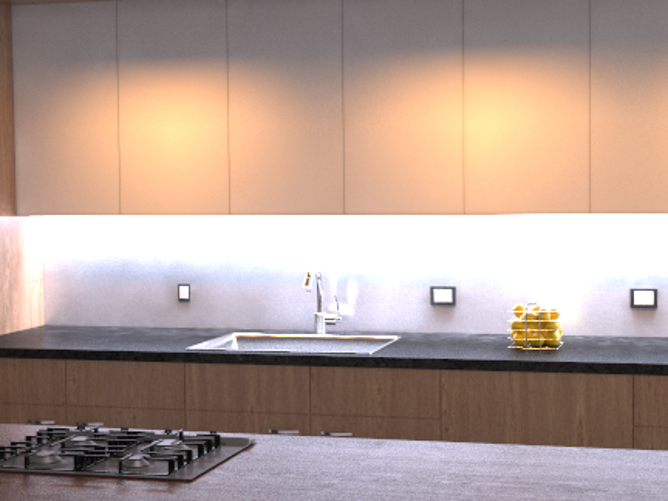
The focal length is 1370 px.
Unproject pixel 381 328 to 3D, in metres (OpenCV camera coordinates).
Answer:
(0.20, 0.33, 5.72)

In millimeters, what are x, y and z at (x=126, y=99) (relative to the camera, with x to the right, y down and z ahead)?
(-868, -629, 5712)

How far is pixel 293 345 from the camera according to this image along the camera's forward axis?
560cm

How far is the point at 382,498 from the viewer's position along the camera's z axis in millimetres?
3100

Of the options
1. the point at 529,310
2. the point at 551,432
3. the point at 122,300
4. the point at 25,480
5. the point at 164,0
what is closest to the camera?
the point at 25,480

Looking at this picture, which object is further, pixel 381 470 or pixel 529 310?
pixel 529 310

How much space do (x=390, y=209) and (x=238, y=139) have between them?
0.69m

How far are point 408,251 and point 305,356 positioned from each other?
89 cm

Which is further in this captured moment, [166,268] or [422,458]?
[166,268]

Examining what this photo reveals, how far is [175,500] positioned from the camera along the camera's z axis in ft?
10.2

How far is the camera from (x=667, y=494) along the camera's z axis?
10.2 feet

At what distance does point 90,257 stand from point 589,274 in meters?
2.18

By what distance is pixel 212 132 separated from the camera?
5617 mm

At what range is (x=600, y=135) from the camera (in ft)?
17.1

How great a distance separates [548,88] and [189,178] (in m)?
1.51

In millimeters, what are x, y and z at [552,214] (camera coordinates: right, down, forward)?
(843, -140, 5271)

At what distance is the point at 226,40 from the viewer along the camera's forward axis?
18.3 ft

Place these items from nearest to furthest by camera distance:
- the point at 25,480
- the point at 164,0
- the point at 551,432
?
the point at 25,480 < the point at 551,432 < the point at 164,0

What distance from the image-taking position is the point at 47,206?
19.1 ft

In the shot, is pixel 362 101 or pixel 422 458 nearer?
pixel 422 458

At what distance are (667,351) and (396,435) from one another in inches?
40.6

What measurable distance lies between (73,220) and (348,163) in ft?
4.48

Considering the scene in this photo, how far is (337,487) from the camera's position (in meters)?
3.21
